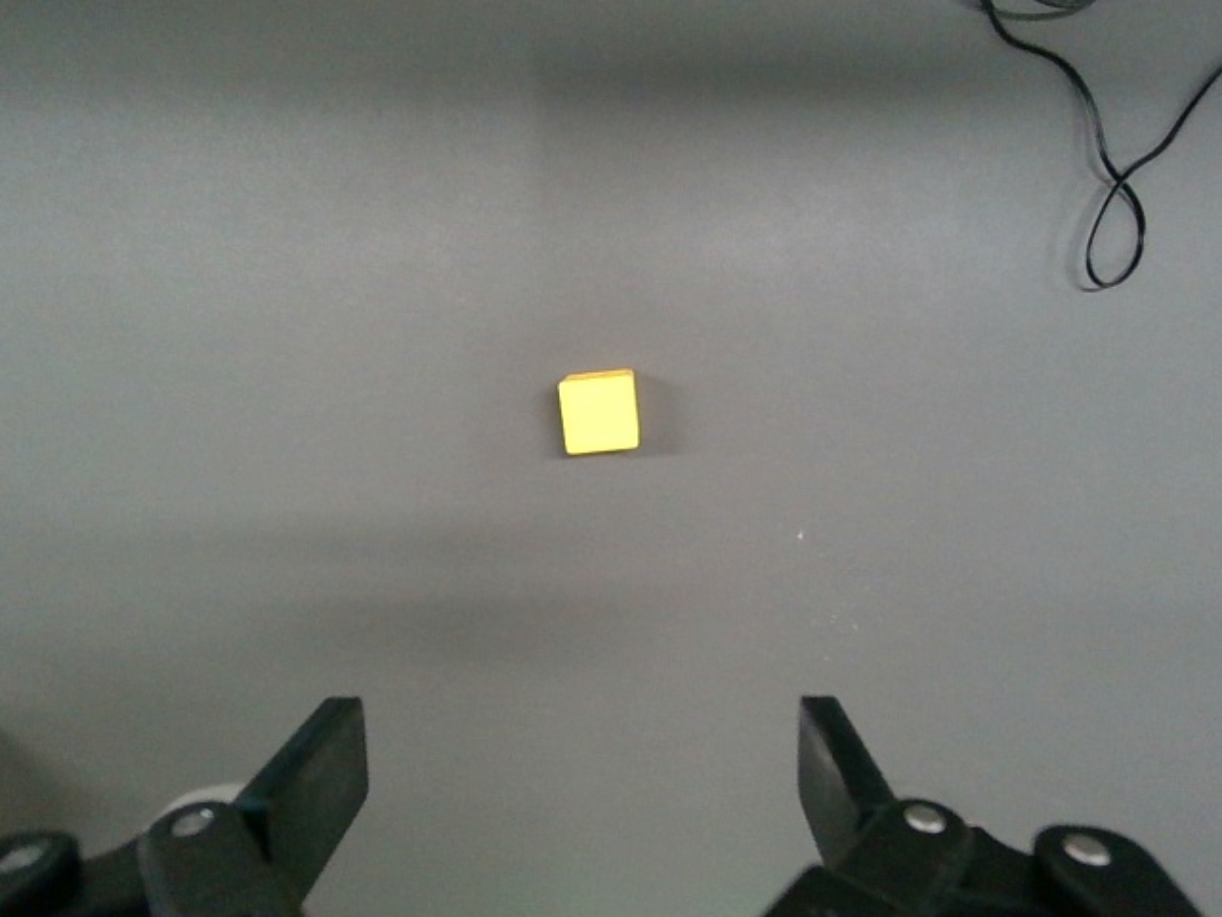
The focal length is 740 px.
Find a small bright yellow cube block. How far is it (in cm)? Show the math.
Location: (600, 421)
Endpoints: (595, 373), (603, 451)
Apparent size = sqrt((603 - 595)**2 + (451 - 373)**2) = 78 px
Physical size ~ 5.4 cm
Depth = focal length * physical size / apparent size = 740 * 5.4 / 78 = 51.2 cm
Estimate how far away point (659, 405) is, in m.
0.555
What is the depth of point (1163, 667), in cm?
58.1
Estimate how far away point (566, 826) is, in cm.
62.5
